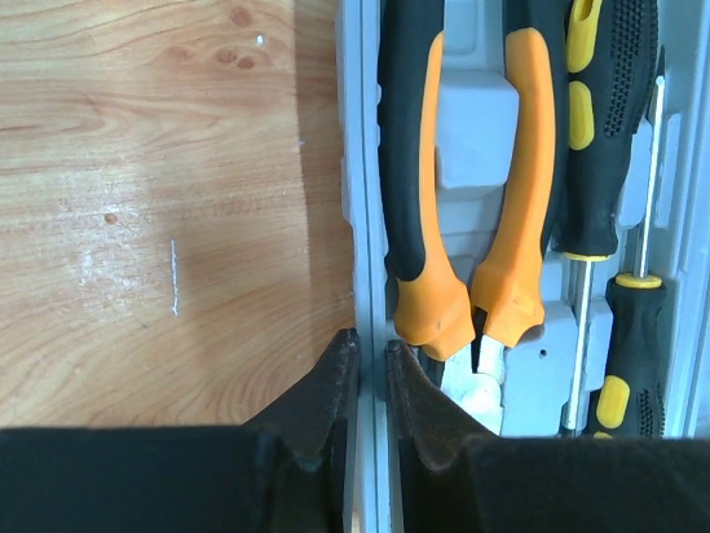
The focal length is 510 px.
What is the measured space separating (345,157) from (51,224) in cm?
7.9

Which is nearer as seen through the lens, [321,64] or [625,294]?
[321,64]

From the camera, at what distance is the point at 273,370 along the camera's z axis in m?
0.159

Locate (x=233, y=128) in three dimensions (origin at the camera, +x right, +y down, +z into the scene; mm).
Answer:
(-33, -38, 141)

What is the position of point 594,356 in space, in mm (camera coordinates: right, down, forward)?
(81, 30, 165)

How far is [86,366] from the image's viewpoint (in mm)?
144

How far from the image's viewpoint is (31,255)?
13.4 centimetres

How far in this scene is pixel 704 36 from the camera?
150 mm

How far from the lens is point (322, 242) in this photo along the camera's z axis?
0.154 m

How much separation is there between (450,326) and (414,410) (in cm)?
5.8

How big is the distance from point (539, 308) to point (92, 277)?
0.129m

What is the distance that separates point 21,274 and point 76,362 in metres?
0.028

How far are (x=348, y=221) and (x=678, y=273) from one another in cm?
11.4

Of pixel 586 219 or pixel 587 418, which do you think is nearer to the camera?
pixel 586 219

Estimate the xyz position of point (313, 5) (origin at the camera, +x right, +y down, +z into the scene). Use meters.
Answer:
(-0.011, -0.071, 0.139)

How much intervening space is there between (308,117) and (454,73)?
0.138ft

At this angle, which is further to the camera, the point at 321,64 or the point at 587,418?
the point at 587,418

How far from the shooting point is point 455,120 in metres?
0.134

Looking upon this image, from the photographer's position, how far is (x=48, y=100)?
0.128 m

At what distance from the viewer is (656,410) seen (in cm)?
16.9

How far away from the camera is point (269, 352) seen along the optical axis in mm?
157
